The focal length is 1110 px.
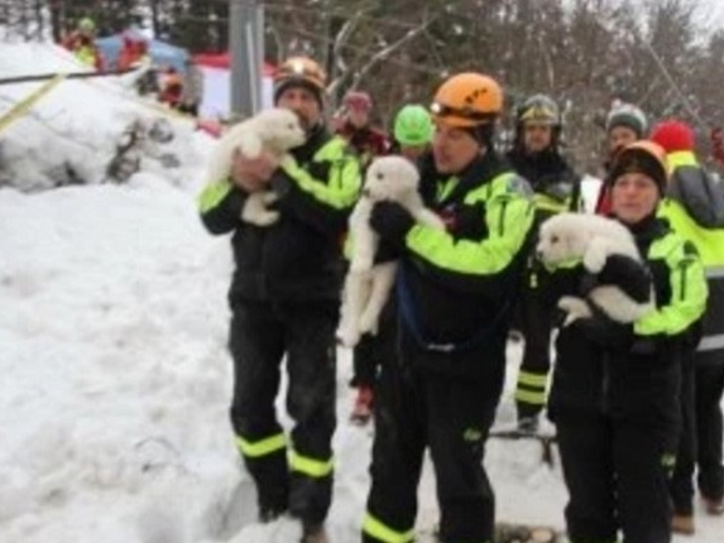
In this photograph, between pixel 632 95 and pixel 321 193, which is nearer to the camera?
pixel 321 193

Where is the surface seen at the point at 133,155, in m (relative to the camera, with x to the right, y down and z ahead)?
(-2.27, -1.15, 11.11)

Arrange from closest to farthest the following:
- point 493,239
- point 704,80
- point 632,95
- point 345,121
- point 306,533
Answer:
point 493,239
point 306,533
point 345,121
point 632,95
point 704,80

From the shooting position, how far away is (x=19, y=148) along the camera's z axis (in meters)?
9.63

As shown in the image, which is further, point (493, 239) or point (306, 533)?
point (306, 533)

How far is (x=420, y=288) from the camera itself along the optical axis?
4.36 m

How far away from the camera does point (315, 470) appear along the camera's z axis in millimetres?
4936

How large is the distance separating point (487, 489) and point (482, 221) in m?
1.07

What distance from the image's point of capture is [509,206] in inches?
165

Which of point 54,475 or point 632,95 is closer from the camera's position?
point 54,475

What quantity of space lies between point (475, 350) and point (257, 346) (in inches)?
44.5

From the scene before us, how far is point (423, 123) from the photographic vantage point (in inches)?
266

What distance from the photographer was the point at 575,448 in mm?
4429

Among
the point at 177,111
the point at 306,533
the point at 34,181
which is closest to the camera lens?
the point at 306,533

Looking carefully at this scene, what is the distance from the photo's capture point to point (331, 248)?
500 centimetres

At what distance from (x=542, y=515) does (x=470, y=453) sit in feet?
5.06

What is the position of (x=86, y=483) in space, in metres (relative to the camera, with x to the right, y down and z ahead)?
(-1.29, 0.99, 5.26)

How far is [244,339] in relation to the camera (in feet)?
16.4

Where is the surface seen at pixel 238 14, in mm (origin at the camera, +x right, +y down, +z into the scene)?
(-1331, -2768, 12016)

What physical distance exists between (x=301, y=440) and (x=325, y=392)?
0.24 meters

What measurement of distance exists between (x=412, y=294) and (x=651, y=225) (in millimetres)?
1049

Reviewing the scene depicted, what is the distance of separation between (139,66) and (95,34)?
10856 millimetres

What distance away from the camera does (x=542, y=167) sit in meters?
6.65
